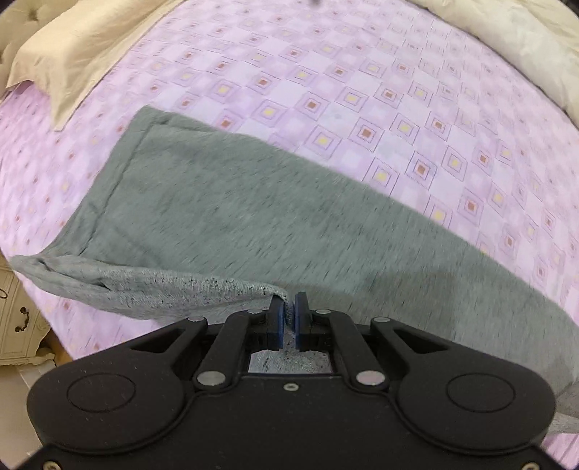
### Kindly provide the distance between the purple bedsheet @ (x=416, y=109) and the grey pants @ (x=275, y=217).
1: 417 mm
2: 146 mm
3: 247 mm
3

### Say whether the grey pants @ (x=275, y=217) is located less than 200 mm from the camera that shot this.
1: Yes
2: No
2

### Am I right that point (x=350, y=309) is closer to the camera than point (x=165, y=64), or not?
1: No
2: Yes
2

